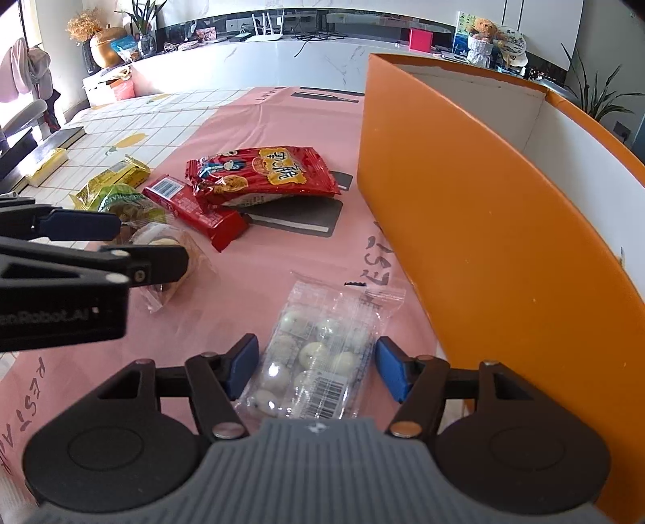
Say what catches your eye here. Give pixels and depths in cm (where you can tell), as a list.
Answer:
- red chip bag (262, 173): 22.3 cm
- green raisin bag (125, 202): 19.1 cm
- dark flat card (298, 220): 22.8 cm
- yellow box (48, 165)
- big orange box (483, 226): 11.0 cm
- yellow pack (116, 177): 25.2 cm

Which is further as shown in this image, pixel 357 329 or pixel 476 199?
pixel 357 329

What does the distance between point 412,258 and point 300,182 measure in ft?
0.33

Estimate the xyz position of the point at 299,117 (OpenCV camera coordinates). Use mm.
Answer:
(-24, -190, 340)

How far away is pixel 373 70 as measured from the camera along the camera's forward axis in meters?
0.17

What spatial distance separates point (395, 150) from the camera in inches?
6.69

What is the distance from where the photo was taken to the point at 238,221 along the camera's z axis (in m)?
0.21

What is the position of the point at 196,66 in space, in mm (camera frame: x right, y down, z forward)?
(-752, -1267, 1437)

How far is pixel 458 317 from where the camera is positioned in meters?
0.14

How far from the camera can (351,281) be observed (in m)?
0.19

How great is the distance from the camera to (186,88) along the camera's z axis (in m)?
1.57

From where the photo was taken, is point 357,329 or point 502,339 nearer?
point 502,339

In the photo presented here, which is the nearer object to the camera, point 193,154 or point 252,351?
point 252,351

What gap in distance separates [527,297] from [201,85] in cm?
204.0

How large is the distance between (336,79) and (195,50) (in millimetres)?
896

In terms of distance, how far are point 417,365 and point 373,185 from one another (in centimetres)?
15.4

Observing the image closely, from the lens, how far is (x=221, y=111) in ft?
1.20

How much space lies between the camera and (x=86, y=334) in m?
0.07
